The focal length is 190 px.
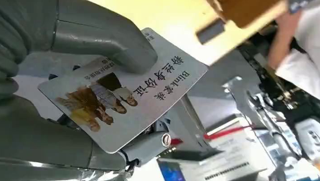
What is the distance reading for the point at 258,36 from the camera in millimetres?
959

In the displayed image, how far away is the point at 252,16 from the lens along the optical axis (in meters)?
0.277

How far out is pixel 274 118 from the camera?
2144 millimetres

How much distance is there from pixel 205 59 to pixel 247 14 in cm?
39.8

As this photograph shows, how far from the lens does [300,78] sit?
3.069 ft

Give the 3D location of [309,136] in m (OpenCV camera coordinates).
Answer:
(1.348, 0.417, 1.786)

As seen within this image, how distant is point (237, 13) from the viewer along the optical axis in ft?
0.950

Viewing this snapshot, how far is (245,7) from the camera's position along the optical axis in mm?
284

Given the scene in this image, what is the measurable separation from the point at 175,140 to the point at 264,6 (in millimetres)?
1326

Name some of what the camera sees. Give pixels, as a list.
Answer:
- card (128, 101)

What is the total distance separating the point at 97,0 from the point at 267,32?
893 millimetres

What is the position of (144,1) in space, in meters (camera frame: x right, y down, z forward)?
(-0.027, -0.159, 0.344)

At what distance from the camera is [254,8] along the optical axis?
27.6 cm

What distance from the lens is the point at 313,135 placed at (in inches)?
69.66
